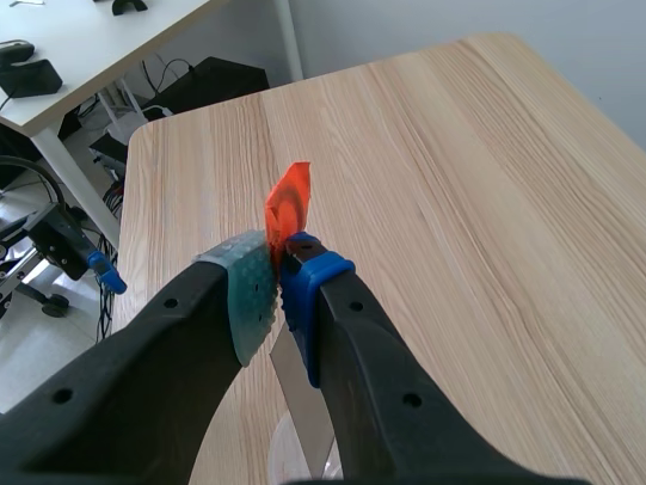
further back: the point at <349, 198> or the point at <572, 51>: the point at <572, 51>
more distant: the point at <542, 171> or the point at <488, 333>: the point at <542, 171>
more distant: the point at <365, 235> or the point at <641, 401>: the point at <365, 235>
